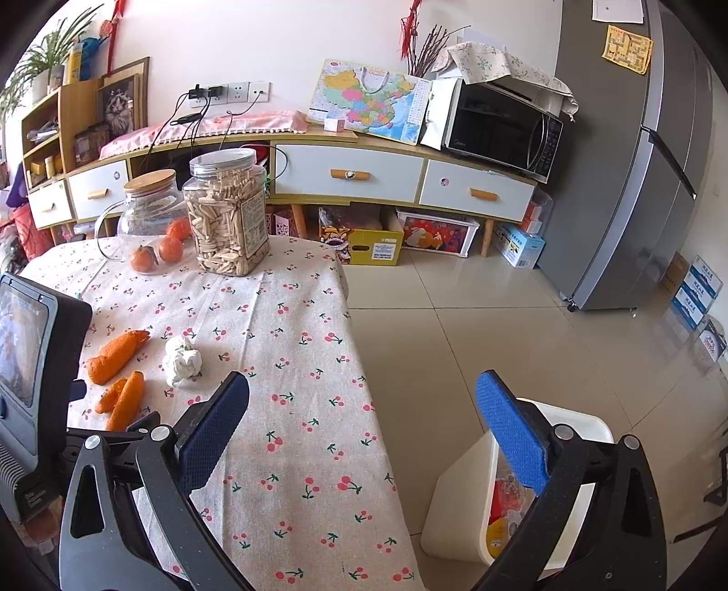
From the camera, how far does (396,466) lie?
468 millimetres

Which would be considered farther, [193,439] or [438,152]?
[438,152]

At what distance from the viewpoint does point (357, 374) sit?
26.1 cm

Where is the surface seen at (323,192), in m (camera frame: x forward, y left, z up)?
(0.855, 0.130, 0.334)

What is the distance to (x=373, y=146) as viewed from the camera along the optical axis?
0.776 metres

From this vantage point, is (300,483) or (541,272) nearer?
(300,483)

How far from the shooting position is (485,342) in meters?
0.753

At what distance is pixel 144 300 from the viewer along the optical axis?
27.7 centimetres

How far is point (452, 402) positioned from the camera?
0.594 meters

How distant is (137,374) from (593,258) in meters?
1.261

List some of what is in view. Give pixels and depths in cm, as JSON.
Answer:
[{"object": "tiled floor", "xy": [501, 318], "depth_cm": 84.3}, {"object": "white plastic bin", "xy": [460, 505], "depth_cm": 27.6}]

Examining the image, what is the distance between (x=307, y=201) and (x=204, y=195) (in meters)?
0.624

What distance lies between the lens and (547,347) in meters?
0.765

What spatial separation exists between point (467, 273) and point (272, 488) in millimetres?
999

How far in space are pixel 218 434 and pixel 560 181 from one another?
4.394 feet

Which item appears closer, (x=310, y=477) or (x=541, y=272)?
(x=310, y=477)

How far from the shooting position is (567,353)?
751mm

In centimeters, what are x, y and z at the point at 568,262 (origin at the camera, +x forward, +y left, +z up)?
(93.7, -84.7, 14.0)
